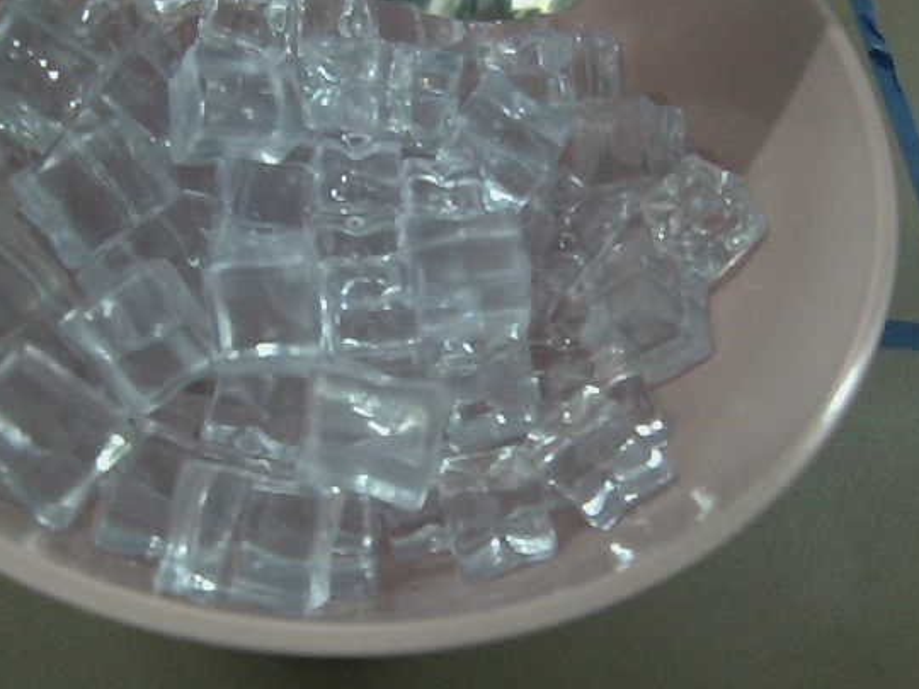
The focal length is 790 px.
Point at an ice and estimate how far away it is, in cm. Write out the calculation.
Location: (38, 434)
Opposite edges: (3, 490), (77, 378)
Size in pixels = √((77 - 3)² + (490 - 378)²) = 134 px
True size ≈ 2.3 cm
Depth = focal length × true size / size in pixels = 790 × 2.3 / 134 = 13.6 cm
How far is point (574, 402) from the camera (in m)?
0.16
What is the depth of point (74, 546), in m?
0.12
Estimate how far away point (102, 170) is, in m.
0.17
